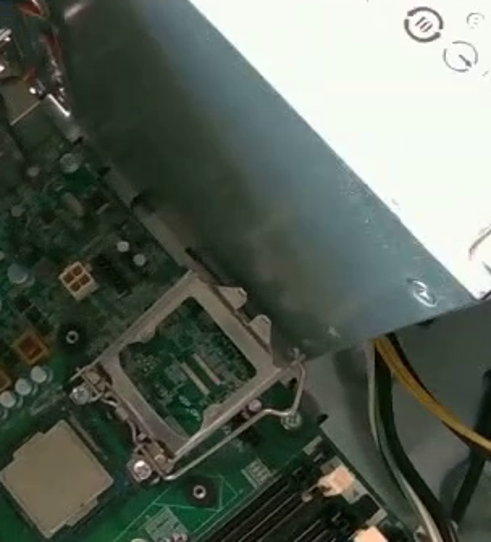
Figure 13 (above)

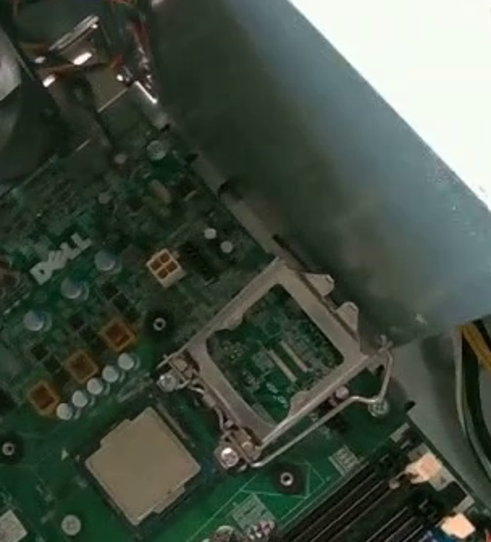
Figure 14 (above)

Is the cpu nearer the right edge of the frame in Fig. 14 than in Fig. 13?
yes
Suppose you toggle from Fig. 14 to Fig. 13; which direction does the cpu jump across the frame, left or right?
left
